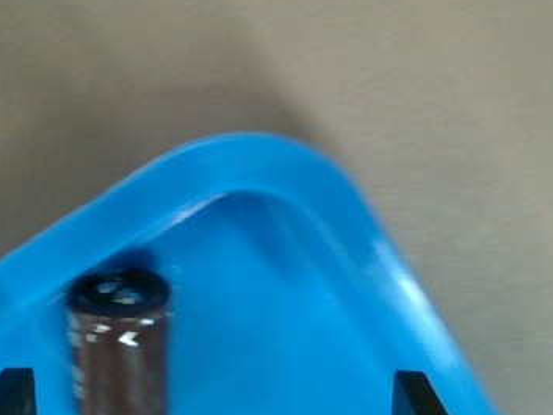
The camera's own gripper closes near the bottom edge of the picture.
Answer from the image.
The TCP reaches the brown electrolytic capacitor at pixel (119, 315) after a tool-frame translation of 26 millimeters left, 23 millimeters up and 4 millimeters forward.
